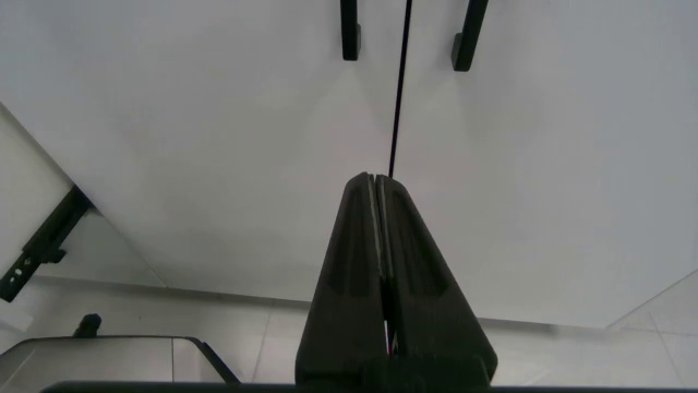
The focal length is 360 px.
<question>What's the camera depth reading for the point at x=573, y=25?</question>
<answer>Around 0.245 meters.</answer>
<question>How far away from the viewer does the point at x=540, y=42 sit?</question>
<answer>0.255 meters, roughly.</answer>
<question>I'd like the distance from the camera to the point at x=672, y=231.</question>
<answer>That's 0.422 meters.</answer>
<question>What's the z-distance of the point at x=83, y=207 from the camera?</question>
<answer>Estimated at 0.484 meters.</answer>
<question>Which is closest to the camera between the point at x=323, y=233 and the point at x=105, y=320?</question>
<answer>That would be the point at x=323, y=233.</answer>
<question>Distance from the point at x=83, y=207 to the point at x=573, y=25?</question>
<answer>approx 0.586 meters</answer>
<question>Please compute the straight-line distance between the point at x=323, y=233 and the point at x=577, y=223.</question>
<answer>Around 0.314 meters, point to point.</answer>
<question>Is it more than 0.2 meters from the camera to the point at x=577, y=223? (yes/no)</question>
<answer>yes</answer>
